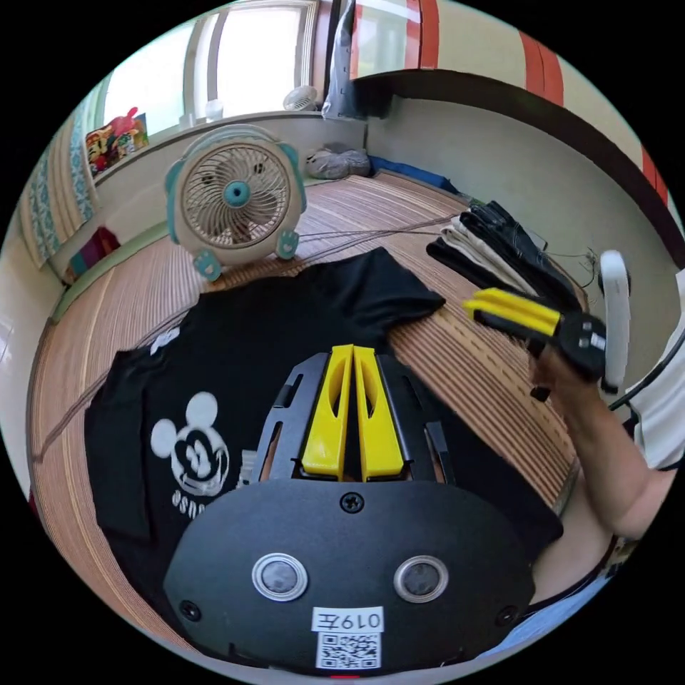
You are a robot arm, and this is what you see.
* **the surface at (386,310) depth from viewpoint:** 15 inches
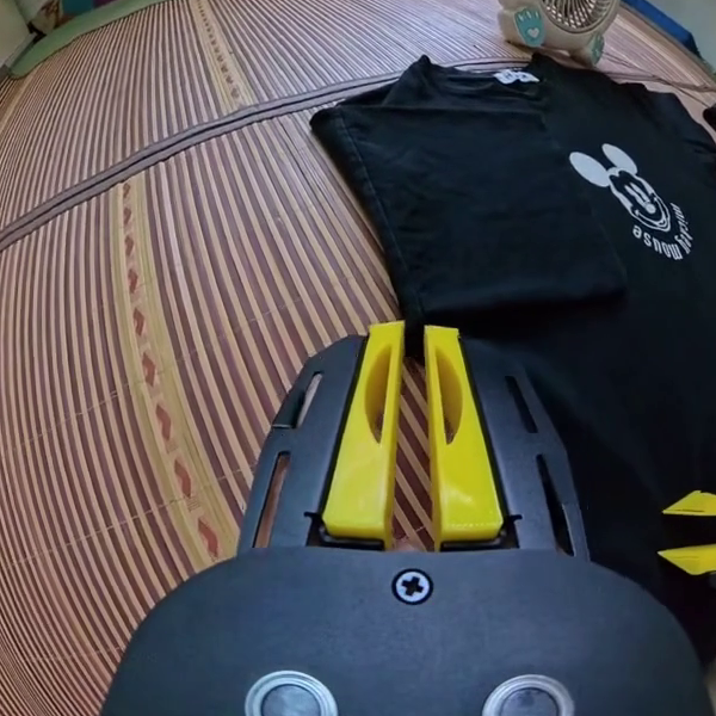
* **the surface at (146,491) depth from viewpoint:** 9 inches
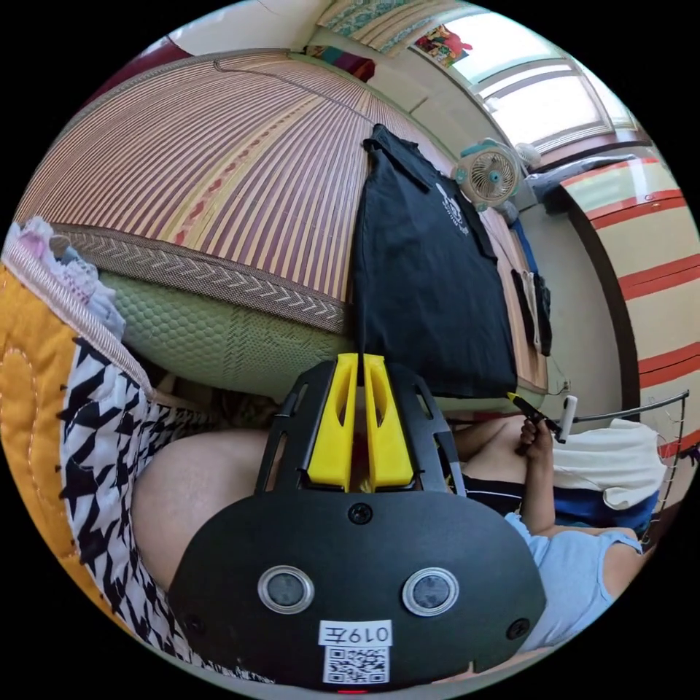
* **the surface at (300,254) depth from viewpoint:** 8 inches
